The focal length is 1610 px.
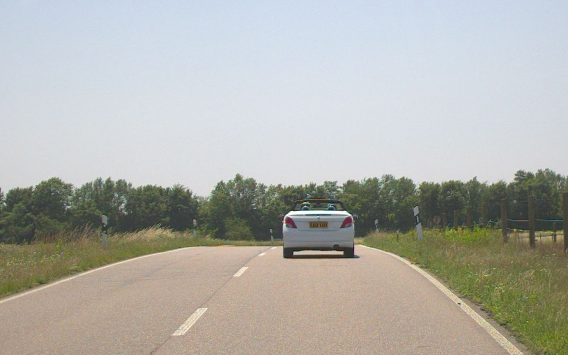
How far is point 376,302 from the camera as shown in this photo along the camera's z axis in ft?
65.1

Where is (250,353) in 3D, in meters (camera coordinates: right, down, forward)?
(-0.29, 1.52, 13.98)

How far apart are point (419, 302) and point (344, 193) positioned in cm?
1879

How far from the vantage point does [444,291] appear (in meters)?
21.9

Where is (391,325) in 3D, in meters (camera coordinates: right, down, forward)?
(1.13, 1.54, 16.81)

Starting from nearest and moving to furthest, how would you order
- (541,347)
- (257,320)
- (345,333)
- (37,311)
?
(541,347) → (345,333) → (257,320) → (37,311)

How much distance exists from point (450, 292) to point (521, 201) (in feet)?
59.0

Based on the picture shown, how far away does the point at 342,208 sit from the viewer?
36.6 metres

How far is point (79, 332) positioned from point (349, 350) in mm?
3360

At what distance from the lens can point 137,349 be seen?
573 inches

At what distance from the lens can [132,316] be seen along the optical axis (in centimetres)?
1830

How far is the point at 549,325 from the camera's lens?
15306mm

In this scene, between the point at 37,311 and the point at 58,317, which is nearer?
the point at 58,317

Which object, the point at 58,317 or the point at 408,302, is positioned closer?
the point at 58,317

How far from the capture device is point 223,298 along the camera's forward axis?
20885mm

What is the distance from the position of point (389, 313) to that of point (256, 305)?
7.02 feet

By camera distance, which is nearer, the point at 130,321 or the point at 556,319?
the point at 556,319

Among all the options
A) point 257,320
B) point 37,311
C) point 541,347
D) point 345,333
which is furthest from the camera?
point 37,311

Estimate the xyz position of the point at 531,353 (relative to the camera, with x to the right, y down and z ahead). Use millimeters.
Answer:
(2170, 1532, 14010)

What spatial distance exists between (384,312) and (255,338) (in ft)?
11.2

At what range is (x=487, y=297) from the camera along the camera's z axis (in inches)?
812

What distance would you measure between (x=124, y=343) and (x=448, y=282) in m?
10.1

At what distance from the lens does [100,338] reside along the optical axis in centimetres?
1567
